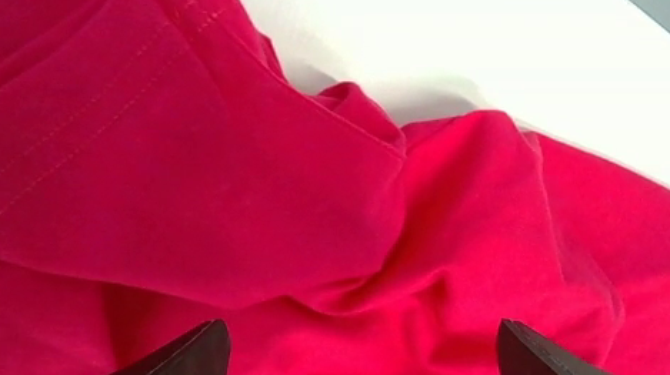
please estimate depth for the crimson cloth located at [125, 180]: The distance between the lens and the crimson cloth is 15.5 centimeters.
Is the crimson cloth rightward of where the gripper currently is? no
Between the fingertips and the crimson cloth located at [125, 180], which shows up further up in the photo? The crimson cloth located at [125, 180] is further up in the photo.
